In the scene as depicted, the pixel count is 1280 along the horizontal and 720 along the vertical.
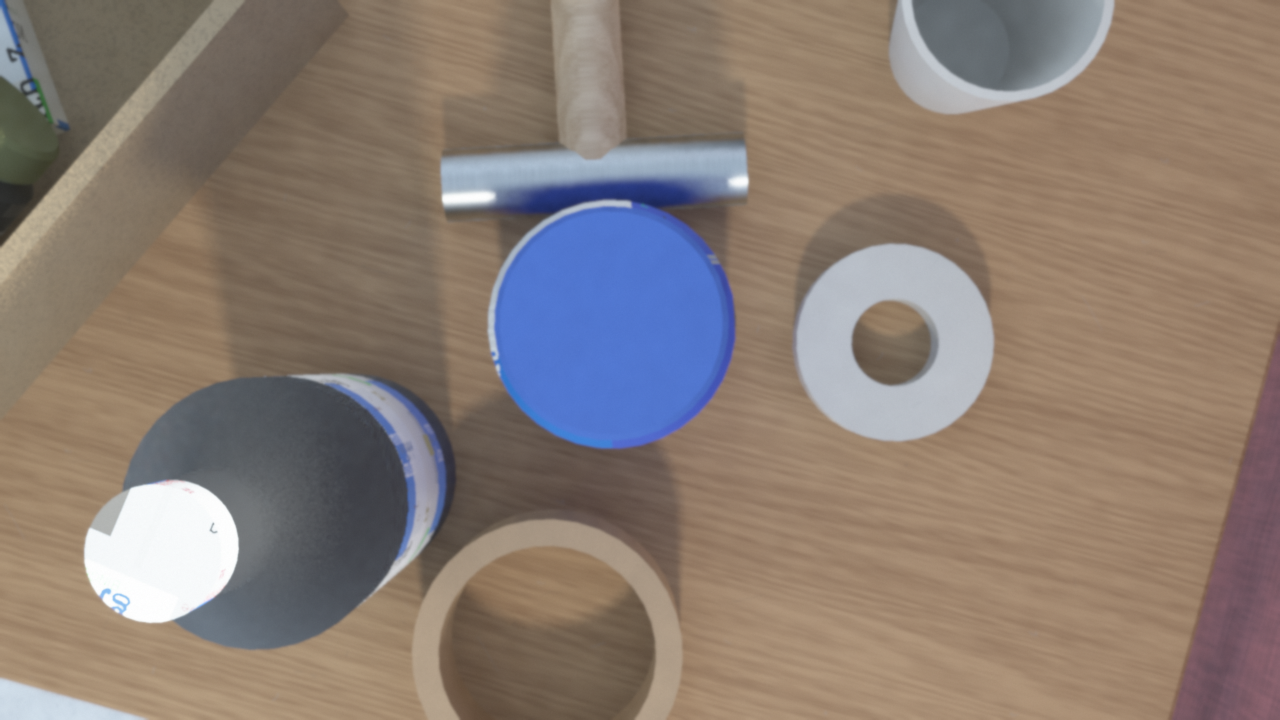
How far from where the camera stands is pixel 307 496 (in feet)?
1.655

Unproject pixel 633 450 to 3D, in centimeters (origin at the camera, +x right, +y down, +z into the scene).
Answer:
(-0.2, 3.4, 72.8)

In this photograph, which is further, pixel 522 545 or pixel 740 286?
pixel 740 286

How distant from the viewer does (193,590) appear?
0.427m

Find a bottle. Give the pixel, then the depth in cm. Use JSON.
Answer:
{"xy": [273, 507], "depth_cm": 48.8}

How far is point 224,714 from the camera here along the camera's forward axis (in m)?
0.728

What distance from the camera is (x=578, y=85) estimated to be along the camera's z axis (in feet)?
2.307

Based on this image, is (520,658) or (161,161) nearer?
(161,161)

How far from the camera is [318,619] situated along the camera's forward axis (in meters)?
0.533

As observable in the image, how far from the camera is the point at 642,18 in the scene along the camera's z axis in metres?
0.728

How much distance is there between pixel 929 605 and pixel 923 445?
0.060 m

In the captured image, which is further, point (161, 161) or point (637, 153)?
point (637, 153)

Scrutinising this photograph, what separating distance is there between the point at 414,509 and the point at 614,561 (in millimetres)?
108

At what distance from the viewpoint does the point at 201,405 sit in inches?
20.87

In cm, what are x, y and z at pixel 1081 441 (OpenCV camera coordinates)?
(16.5, 3.0, 72.8)

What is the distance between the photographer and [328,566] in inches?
20.33

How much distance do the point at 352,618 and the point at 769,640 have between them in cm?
15.6

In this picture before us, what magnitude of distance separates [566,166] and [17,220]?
0.207m
